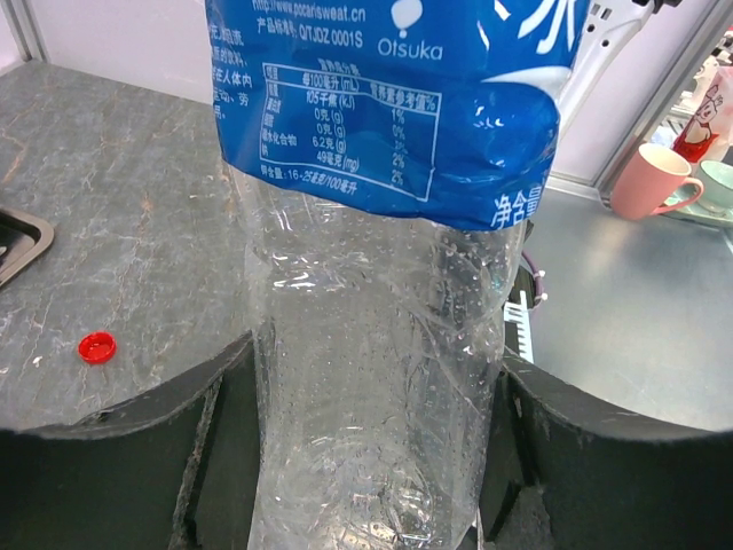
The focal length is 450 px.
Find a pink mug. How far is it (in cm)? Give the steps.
Position in the image: (651, 181)
Edge pixels: (624, 168), (681, 207)
Size in the image = √((681 − 624)² + (207 − 168)²) = 69 px
Real size ≈ 11.6 cm
Distance = focal length × real size / size in the image = 450 × 11.6 / 69 = 75.7 cm
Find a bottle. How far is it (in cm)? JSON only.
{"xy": [378, 344], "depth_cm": 10.0}
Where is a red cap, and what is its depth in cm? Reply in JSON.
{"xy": [96, 346], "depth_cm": 42.2}
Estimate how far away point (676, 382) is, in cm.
52.9
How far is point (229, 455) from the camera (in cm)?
9.9
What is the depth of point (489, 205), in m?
0.07
